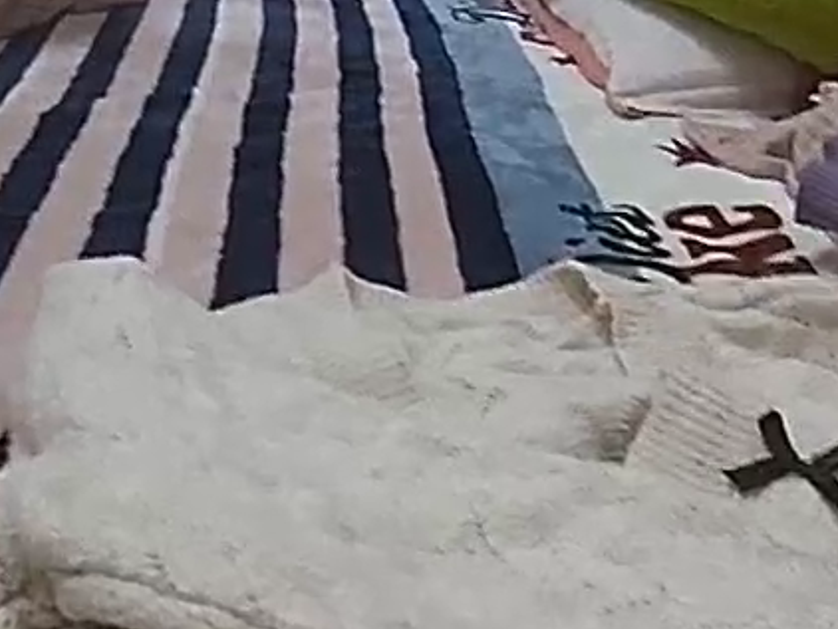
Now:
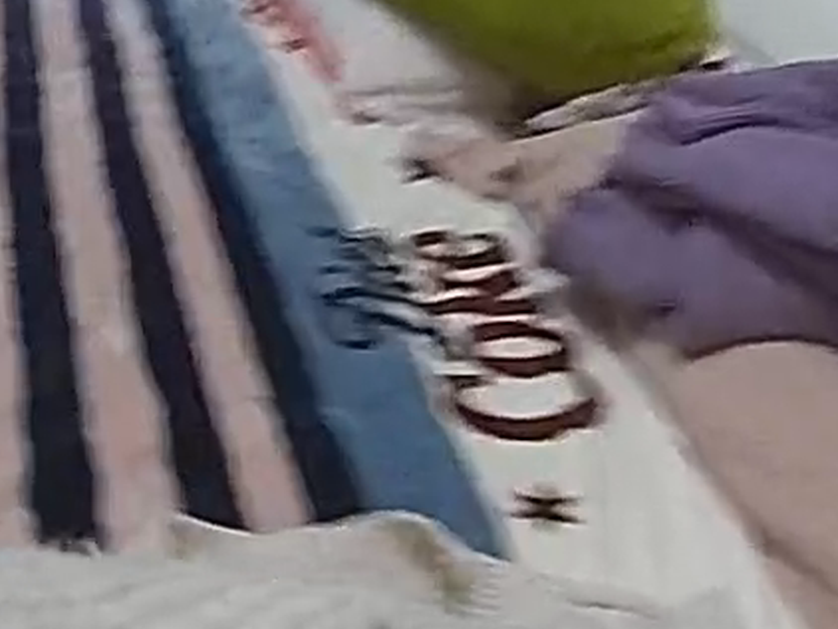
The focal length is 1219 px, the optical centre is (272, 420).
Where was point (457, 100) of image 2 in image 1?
[732, 93]
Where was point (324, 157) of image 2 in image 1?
[587, 150]
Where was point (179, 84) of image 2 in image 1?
[437, 97]
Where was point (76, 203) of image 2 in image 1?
[304, 194]
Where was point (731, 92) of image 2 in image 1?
out of view
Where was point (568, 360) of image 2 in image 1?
out of view
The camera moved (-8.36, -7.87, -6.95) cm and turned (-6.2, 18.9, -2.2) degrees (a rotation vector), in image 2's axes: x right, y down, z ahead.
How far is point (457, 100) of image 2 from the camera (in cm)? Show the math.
Match in image 1: (732, 93)
Lens distortion: too large to triangulate
Depth by eye ≈ 97.4 cm
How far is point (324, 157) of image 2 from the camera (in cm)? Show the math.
Match in image 1: (587, 150)
Lens distortion: too large to triangulate
Depth by eye ≈ 87.9 cm
